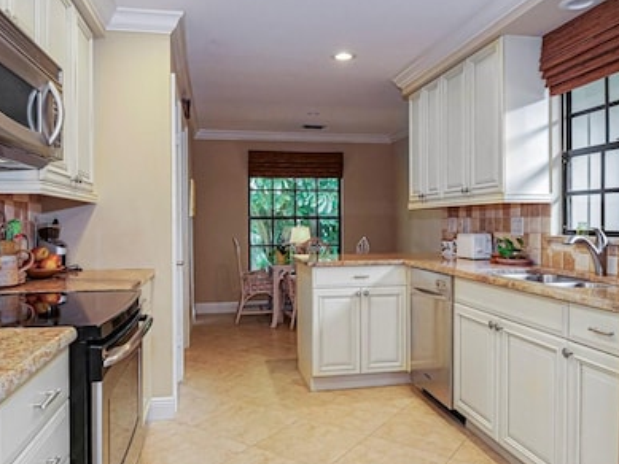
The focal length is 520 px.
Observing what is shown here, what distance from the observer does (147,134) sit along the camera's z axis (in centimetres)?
310

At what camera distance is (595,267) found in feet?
8.45

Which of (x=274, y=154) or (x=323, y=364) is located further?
(x=274, y=154)

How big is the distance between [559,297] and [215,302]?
554cm

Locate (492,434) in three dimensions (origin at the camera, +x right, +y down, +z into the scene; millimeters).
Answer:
(908, 1004, 2568)

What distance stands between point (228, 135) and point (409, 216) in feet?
8.66

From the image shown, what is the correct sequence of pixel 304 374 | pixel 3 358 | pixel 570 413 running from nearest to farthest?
pixel 3 358 < pixel 570 413 < pixel 304 374

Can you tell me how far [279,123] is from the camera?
21.1 ft

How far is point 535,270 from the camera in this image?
3027 mm

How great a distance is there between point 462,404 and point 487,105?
5.97ft

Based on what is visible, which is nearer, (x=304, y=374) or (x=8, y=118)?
(x=8, y=118)

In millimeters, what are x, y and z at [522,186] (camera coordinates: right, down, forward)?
(1287, -273, 3125)

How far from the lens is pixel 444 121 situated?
150 inches

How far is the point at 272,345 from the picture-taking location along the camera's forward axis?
4997 millimetres

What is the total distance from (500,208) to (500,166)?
63 centimetres

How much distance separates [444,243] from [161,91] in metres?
2.39

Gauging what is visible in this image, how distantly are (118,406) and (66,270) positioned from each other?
4.92ft

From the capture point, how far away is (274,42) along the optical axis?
3562 mm

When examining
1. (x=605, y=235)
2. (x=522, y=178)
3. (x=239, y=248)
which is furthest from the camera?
(x=239, y=248)

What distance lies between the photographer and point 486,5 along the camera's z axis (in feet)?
9.62

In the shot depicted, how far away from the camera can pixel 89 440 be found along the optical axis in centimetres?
136

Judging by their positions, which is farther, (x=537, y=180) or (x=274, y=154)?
(x=274, y=154)

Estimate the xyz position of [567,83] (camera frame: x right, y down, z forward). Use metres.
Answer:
(1.48, -0.85, 2.98)
